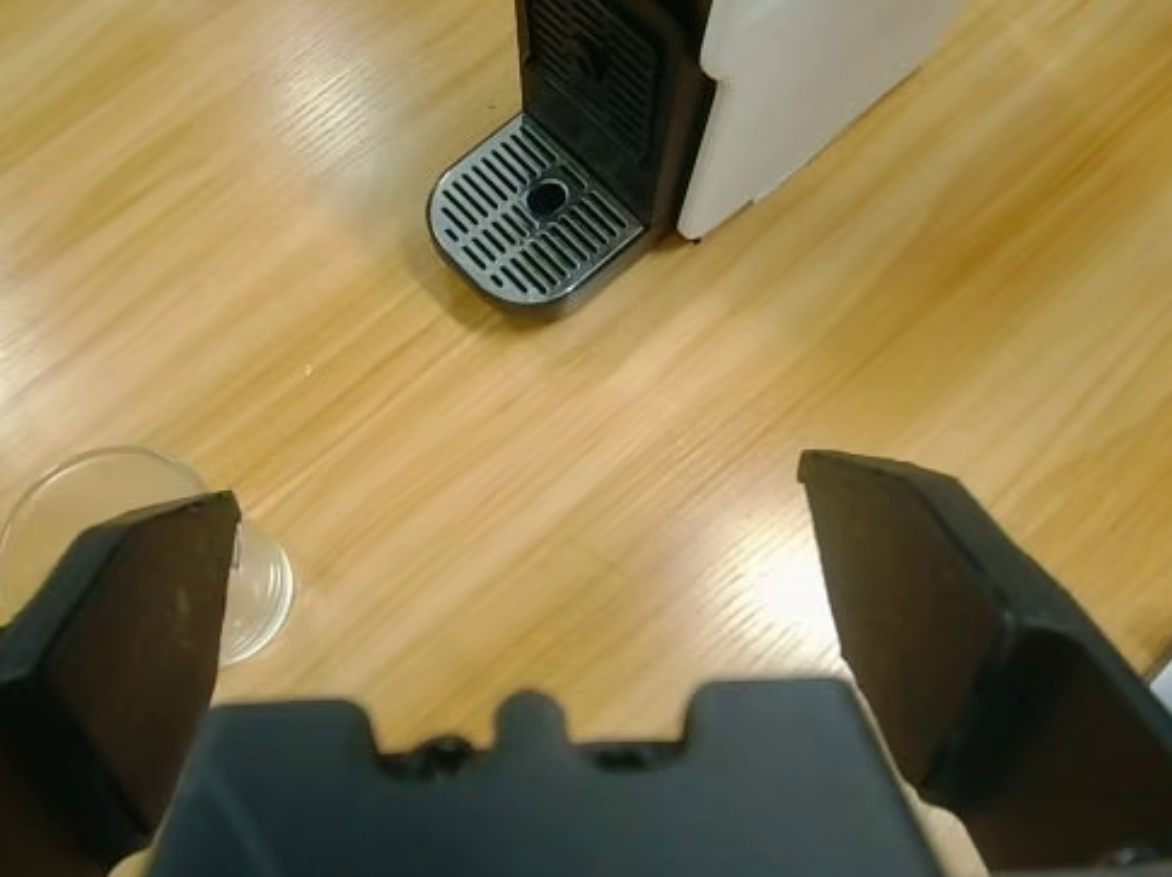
- open gripper how much for the metal drip grille at <528, 223>? Report lengths in inches.
= 3.2
